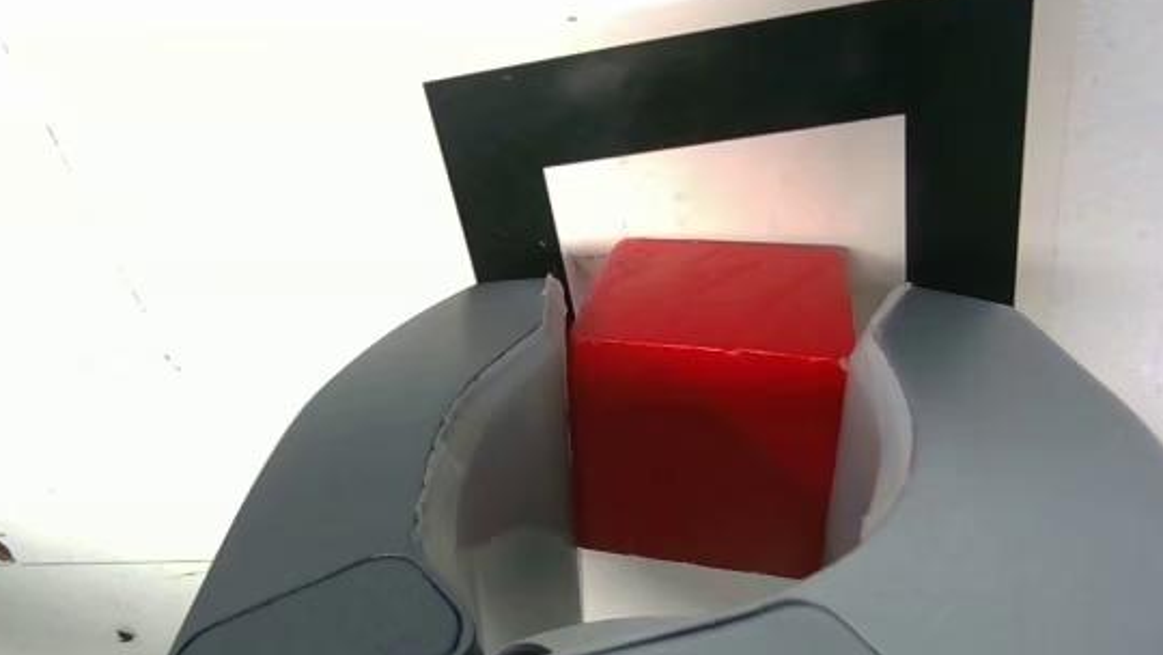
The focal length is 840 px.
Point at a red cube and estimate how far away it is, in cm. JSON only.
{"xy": [711, 347], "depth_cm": 12.1}
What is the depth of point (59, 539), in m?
0.232
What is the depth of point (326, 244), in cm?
16.8
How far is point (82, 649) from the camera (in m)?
0.257
